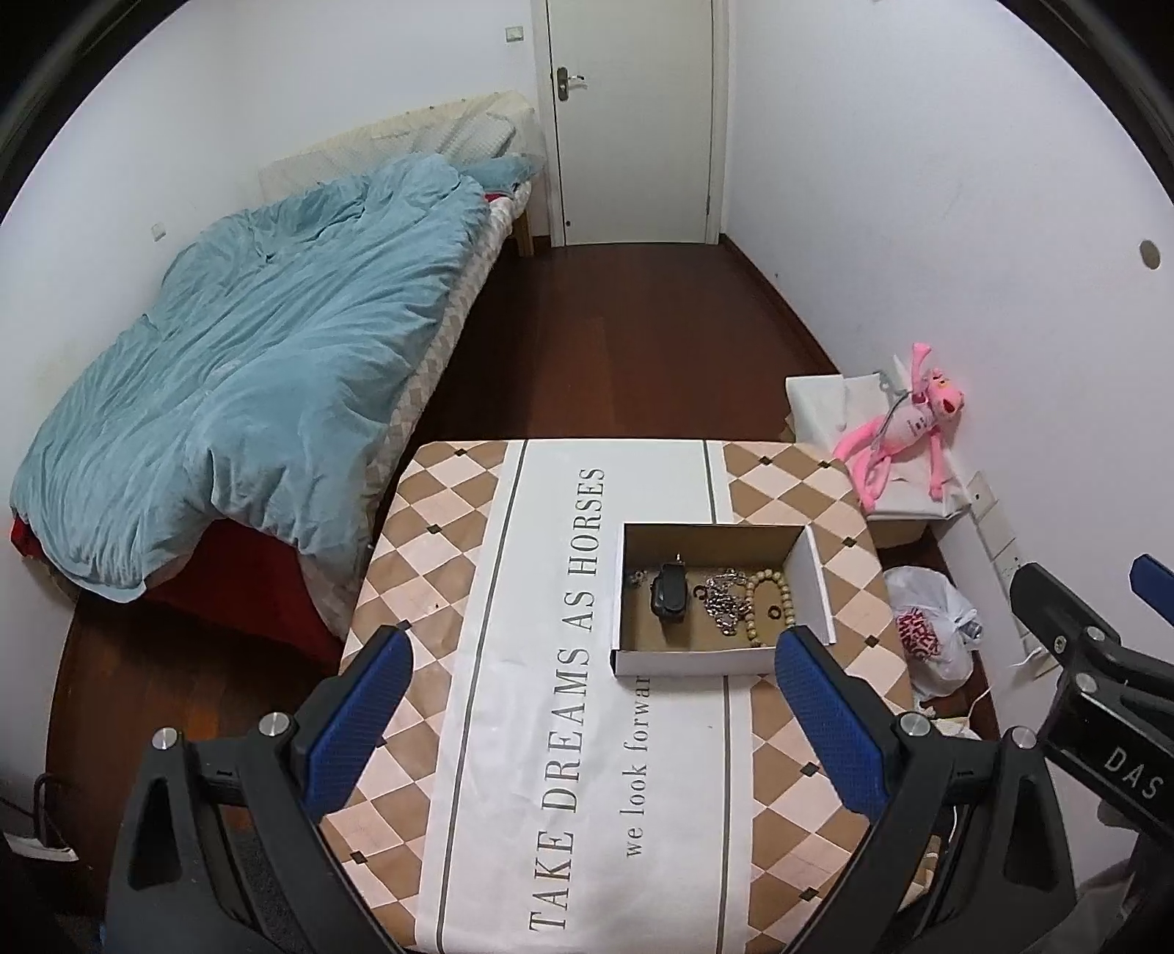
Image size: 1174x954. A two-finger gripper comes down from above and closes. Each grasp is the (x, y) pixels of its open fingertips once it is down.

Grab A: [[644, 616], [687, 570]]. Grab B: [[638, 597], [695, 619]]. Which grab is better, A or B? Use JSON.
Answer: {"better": "B", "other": "slips"}

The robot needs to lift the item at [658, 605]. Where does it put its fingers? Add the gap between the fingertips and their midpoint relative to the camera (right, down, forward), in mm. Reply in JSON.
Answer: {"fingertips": [[640, 597], [693, 602]], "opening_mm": 49, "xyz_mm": [70, 91, 392]}

